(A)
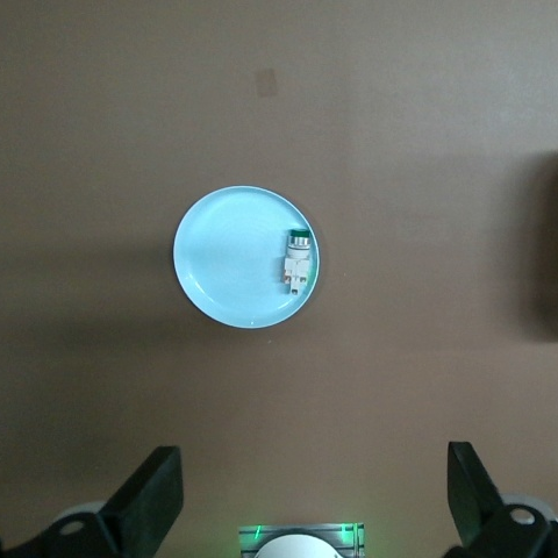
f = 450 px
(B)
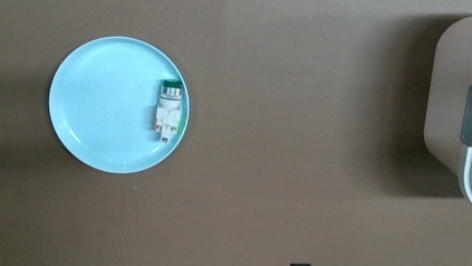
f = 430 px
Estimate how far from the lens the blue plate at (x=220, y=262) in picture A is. Approx. 587 mm.
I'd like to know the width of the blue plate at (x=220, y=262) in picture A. Approx. 186 mm.
